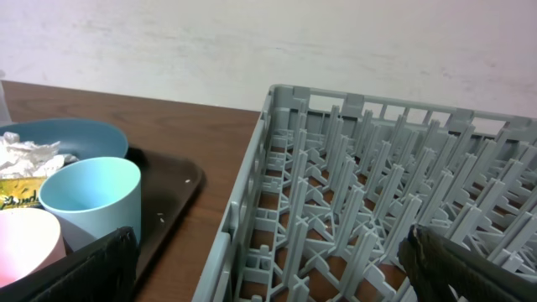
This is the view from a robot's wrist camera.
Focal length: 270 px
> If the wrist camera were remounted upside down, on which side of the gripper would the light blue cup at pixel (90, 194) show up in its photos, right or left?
right
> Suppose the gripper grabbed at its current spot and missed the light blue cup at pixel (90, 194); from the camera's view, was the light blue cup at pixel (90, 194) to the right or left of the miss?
left
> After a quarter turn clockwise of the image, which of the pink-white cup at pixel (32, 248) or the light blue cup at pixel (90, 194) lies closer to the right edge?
the light blue cup
